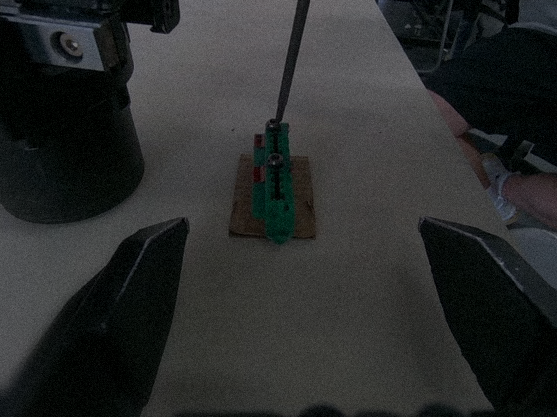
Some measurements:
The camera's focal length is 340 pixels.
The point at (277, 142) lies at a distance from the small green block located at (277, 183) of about 0.7 inches.
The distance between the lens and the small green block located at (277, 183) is 4.5 inches.
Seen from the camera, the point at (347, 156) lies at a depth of 5.8 inches.
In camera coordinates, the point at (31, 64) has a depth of 2.9 inches.
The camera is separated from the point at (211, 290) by 3.9 inches.
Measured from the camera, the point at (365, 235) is 4.6 inches away.
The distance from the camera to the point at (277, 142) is 4.9 inches.
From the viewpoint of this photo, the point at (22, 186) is 3.8 inches away.
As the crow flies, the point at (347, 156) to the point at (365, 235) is 1.7 inches.
